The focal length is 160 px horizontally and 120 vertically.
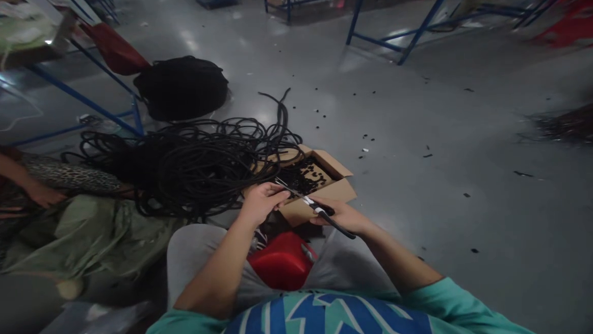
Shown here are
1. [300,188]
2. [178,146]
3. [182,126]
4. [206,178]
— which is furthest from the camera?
[182,126]

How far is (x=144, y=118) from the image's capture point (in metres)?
1.40

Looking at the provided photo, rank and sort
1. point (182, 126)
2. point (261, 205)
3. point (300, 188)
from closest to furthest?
point (261, 205)
point (300, 188)
point (182, 126)

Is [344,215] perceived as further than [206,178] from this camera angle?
No

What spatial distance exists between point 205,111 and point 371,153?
1.50 metres

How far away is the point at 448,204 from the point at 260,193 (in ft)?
3.99

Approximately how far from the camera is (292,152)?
3.451 feet

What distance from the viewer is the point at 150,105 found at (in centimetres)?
138.4

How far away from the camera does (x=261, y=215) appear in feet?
0.90

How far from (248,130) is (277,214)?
876 millimetres

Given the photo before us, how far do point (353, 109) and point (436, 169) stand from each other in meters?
0.86

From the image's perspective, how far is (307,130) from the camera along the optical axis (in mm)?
1298

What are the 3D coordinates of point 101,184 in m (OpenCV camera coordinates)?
(-1.014, 0.122, 0.750)

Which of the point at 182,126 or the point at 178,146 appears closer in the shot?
the point at 178,146

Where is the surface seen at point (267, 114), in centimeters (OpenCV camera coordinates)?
(-25.6, -59.7, 142.0)

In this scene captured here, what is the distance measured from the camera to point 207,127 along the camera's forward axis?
4.459 feet

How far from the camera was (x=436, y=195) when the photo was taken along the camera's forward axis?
3.464ft

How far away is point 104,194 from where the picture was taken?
806mm

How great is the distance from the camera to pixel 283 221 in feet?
2.99

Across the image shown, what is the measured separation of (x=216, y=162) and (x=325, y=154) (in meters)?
0.68

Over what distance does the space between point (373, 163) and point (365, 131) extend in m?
0.37

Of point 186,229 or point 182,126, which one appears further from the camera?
point 182,126

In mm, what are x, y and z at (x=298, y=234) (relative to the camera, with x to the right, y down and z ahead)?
(8, 478, 855)
